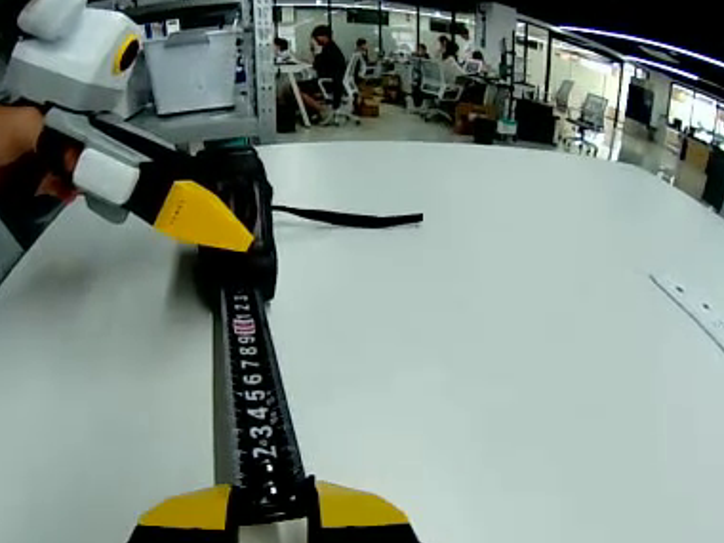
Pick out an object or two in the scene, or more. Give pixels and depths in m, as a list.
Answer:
- blade [248,385]: 0.145 m

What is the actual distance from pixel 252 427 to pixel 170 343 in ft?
0.33

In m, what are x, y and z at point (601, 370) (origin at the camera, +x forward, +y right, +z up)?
(0.207, 0.147, -0.055)

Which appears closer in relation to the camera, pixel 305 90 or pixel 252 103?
pixel 252 103

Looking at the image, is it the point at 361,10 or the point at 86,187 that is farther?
the point at 361,10

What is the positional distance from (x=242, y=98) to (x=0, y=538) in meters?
1.34

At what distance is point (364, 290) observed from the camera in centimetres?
26.0

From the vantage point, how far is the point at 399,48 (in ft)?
18.20

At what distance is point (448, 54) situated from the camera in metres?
4.87

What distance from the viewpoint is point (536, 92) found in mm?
4990

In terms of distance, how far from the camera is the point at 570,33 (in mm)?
5058

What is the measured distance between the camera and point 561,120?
4816mm

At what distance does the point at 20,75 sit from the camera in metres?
0.15

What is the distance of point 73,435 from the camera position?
5.39 inches

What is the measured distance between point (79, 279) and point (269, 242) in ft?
0.53

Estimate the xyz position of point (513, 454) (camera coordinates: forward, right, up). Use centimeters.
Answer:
(15.8, 7.1, -7.8)

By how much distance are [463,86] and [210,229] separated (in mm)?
5230

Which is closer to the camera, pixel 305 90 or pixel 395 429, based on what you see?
pixel 395 429
